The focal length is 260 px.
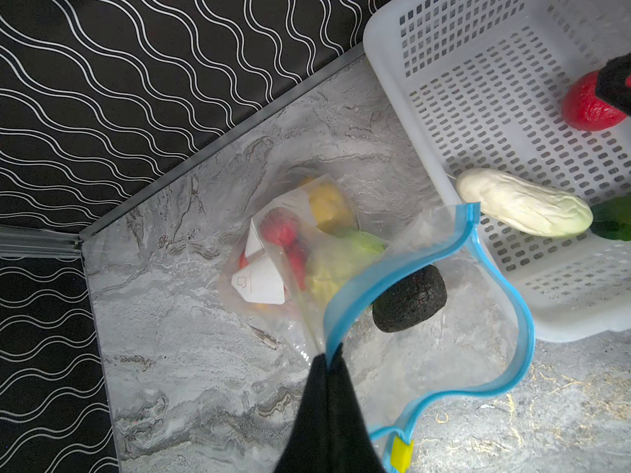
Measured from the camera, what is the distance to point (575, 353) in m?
0.274

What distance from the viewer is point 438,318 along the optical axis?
0.321 meters

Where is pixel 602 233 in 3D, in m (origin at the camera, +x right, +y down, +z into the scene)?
(0.300, -0.003, 0.258)

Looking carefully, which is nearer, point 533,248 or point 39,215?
point 533,248

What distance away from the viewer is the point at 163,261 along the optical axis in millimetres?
463

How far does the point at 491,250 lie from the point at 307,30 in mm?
379

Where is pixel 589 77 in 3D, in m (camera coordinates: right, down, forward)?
(0.288, -0.156, 0.250)

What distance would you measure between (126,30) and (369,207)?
0.348m

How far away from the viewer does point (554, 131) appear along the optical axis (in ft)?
0.970

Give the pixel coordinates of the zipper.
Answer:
[523,323]

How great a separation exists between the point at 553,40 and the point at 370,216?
1.016 ft

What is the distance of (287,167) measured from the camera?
0.410m

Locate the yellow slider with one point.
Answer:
(402, 450)

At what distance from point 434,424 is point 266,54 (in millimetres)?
510

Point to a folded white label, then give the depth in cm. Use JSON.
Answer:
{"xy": [260, 282], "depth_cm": 34.1}

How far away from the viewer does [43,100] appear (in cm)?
33.7

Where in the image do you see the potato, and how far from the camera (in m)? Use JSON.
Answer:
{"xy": [329, 205], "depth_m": 0.330}

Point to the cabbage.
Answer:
[349, 253]

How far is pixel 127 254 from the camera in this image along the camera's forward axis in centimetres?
49.0

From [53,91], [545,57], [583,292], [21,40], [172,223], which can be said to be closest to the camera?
[583,292]

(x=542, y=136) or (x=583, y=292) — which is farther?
(x=542, y=136)

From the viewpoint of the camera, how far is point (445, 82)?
0.341 m
